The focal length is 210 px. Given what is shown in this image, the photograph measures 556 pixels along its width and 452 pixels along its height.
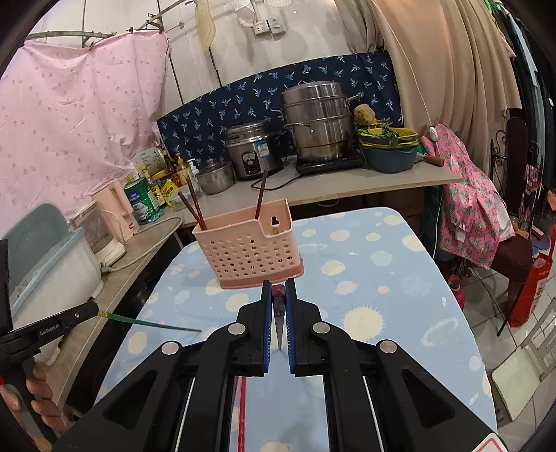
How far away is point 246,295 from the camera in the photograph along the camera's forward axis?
16.43 inches

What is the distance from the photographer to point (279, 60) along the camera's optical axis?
0.95 metres

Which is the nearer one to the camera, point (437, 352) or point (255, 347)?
point (255, 347)

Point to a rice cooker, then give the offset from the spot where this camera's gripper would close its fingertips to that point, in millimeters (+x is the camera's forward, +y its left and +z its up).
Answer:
[251, 149], offset (762, 122, 406)

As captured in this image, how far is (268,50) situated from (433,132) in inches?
39.05

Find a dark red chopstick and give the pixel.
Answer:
[279,323]

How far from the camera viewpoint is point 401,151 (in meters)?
0.62

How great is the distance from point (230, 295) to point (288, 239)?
0.17m

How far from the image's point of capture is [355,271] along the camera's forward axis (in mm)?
391

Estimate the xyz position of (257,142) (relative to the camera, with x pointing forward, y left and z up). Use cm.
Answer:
(88.4, 9.7, 39.8)

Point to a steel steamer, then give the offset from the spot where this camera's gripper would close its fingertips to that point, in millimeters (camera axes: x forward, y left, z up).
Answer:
[318,121], offset (581, -143, 448)

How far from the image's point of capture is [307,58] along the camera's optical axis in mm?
929

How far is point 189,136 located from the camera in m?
1.16

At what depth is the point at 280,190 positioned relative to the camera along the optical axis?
0.78 m

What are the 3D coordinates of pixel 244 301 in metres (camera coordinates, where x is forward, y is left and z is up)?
(0.404, 0.068, -0.132)

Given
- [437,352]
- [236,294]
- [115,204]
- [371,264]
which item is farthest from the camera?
[115,204]

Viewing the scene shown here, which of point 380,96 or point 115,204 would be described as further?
point 380,96

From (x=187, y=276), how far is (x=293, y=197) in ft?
1.33

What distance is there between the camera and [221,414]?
0.127 ft

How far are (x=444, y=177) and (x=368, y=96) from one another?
61.0cm
